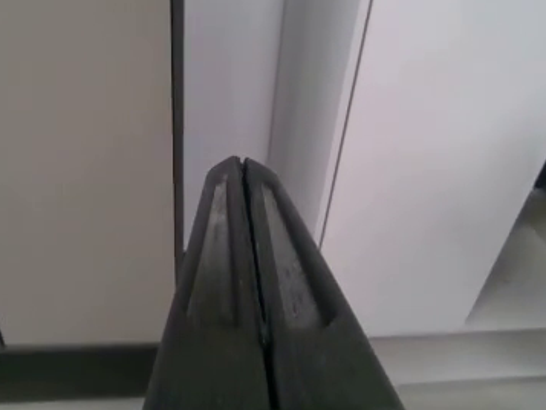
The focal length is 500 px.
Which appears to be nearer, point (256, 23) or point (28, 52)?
point (28, 52)

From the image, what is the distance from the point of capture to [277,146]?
78.4 cm

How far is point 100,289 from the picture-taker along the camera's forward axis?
0.617 m

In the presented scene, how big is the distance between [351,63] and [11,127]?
34.4 cm

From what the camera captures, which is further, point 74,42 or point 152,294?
point 152,294

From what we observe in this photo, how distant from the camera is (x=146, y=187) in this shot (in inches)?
21.19

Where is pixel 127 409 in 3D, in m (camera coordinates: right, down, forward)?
(-0.228, 0.321, 0.760)

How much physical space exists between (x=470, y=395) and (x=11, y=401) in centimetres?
74.6

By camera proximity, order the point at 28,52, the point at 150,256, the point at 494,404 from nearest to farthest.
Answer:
the point at 28,52
the point at 150,256
the point at 494,404

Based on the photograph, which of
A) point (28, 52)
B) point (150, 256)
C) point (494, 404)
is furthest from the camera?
point (494, 404)

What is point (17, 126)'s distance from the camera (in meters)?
0.470

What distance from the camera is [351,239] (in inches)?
25.30

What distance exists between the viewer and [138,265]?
604mm

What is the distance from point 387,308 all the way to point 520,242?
1.214ft

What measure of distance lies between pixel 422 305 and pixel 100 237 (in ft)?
1.525

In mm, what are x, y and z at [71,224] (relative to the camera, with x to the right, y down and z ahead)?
(-233, 22, 549)

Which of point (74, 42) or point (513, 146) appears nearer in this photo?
point (74, 42)

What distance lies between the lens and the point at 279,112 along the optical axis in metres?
0.767

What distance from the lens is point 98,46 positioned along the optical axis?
0.442m

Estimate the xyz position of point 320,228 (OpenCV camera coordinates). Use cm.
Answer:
(5.5, 2.9, 62.2)

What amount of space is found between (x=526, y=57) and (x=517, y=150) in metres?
0.116

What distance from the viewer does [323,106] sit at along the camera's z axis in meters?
0.567

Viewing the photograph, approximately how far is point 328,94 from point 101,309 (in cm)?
39.6
